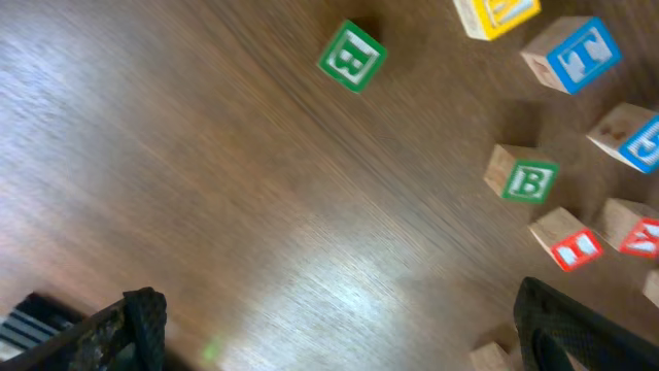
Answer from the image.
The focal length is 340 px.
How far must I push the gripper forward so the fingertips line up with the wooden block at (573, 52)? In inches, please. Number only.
5.0
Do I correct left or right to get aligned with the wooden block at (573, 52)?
right
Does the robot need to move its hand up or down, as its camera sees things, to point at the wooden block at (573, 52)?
up
